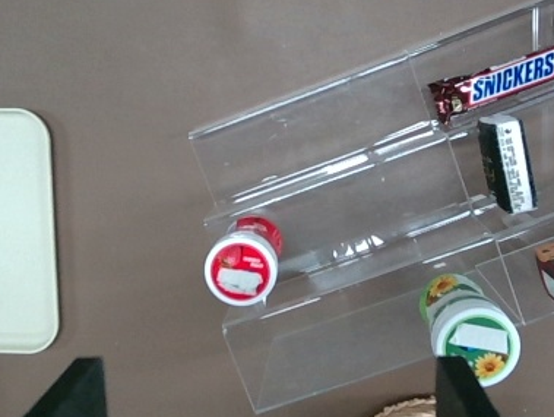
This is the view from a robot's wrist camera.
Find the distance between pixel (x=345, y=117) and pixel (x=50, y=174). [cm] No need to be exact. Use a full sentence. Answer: A string stretched from pixel (x=345, y=117) to pixel (x=50, y=174) would measure 31 cm.
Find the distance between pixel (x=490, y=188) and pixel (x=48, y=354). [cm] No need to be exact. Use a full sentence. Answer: A string stretched from pixel (x=490, y=188) to pixel (x=48, y=354) would measure 49 cm.
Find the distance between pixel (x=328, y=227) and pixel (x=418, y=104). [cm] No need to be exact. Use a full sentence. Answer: A string stretched from pixel (x=328, y=227) to pixel (x=418, y=104) would measure 15 cm.
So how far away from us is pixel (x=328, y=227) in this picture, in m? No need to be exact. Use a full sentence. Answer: Pixel (x=328, y=227) lies at roughly 0.59 m from the camera.
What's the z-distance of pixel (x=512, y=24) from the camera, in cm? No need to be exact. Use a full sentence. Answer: From where the picture was taken, pixel (x=512, y=24) is about 53 cm away.
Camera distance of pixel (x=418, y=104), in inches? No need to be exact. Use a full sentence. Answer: From where the picture was taken, pixel (x=418, y=104) is about 22 in away.
